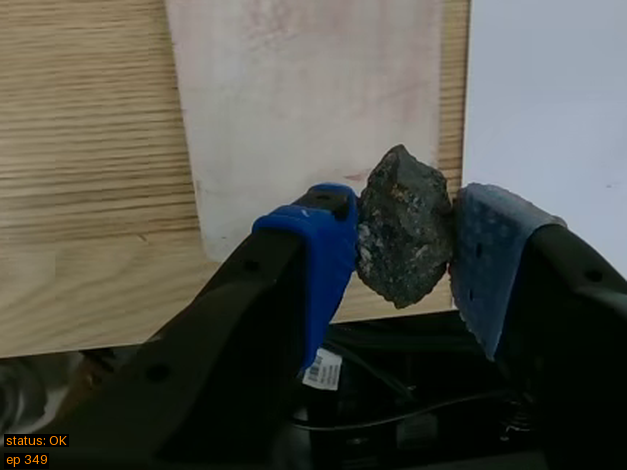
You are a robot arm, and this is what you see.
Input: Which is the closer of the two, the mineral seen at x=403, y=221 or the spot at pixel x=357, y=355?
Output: the mineral seen at x=403, y=221
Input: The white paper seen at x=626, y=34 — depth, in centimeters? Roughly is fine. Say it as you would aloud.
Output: fourteen centimetres
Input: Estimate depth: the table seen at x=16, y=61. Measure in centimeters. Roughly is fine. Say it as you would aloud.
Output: thirteen centimetres
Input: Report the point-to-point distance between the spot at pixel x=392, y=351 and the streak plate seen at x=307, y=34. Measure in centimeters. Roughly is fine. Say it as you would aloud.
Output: thirty-one centimetres
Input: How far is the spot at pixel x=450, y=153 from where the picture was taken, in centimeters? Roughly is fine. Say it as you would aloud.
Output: fifteen centimetres
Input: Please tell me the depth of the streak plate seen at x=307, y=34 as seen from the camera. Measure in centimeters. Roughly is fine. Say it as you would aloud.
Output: twelve centimetres
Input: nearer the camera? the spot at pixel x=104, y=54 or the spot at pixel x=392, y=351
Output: the spot at pixel x=104, y=54
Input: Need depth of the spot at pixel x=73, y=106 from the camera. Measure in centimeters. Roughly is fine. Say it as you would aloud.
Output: fourteen centimetres
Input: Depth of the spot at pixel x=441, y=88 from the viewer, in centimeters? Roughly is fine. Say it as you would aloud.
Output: fifteen centimetres
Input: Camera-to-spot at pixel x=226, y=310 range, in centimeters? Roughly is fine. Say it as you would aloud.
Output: nine centimetres
